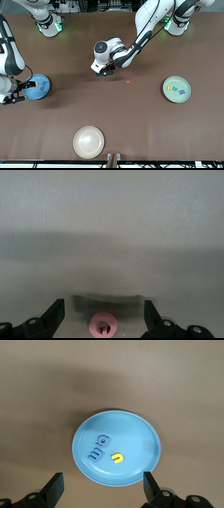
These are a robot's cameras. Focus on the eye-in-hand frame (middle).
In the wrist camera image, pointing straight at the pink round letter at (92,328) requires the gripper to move down.
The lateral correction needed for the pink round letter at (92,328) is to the left.
